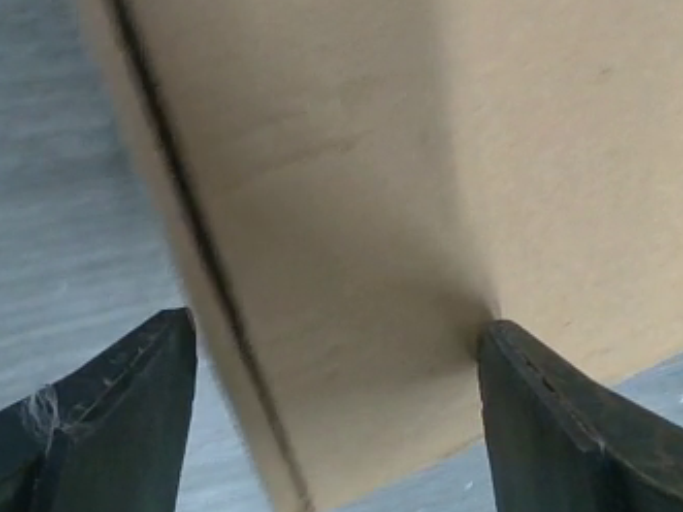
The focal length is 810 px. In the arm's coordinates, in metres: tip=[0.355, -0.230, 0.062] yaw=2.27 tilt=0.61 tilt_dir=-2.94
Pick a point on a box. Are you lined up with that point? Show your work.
Box: at (584, 36)
Where the gripper would land, going straight down: (329, 322)
Offset right in the picture ~ 0.047 m
Offset up in the picture ~ 0.051 m
Picture right, in the arm's axes = (cos(yaw), sin(yaw)) = (cos(2.27), sin(2.27)) = (-0.644, 0.765)
Picture up, in the arm's axes = (-sin(yaw), cos(yaw)) = (-0.765, -0.644)
Move = offset right * picture right + offset up * picture up = 0.047 * (-0.644, 0.765) + 0.051 * (-0.765, -0.644) = (-0.069, 0.003) m
Goal = tip + move = (0.355, -0.230) + (-0.069, 0.003) = (0.286, -0.227) m
Distance to move = sqrt((-0.069)**2 + 0.003**2) = 0.069 m
Lined up (within 0.02 m)? 0.069 >= 0.02, so no
